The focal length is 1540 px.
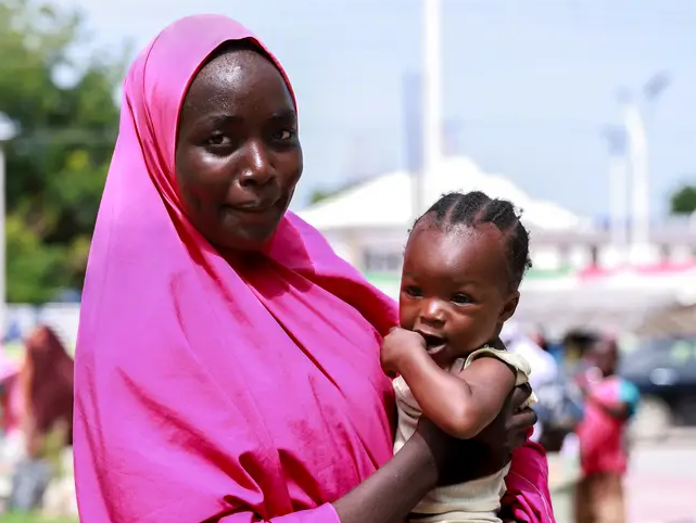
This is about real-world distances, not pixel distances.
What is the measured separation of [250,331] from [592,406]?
8188 mm

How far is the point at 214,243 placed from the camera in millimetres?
2534

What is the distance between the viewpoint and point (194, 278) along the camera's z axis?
2.46 meters

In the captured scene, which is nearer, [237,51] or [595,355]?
[237,51]

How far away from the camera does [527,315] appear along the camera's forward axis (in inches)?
1087

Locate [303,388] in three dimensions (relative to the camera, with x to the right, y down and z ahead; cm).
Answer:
(-7, 20, 241)

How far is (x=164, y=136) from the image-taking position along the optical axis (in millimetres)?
2537

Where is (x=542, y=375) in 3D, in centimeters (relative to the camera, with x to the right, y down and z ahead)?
(143, 84, 1129)

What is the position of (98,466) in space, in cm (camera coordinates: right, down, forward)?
(-39, 32, 237)

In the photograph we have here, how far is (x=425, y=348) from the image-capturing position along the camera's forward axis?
8.15 feet

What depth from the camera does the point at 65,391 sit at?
1682cm

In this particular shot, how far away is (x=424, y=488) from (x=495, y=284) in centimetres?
38

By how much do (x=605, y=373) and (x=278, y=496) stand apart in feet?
28.8

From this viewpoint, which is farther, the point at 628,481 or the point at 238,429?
the point at 628,481

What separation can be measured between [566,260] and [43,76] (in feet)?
62.1

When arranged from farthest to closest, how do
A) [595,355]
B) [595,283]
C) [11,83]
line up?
[11,83] → [595,283] → [595,355]

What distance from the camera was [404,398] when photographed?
2515 mm

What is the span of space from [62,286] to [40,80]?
23.8 ft

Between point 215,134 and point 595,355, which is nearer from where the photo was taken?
point 215,134

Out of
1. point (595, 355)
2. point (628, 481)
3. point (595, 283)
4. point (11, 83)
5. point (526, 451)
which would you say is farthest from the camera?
point (11, 83)

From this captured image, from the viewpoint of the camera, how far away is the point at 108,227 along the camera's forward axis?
8.34 ft

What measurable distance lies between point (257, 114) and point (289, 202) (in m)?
0.16

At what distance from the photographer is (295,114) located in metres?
2.59
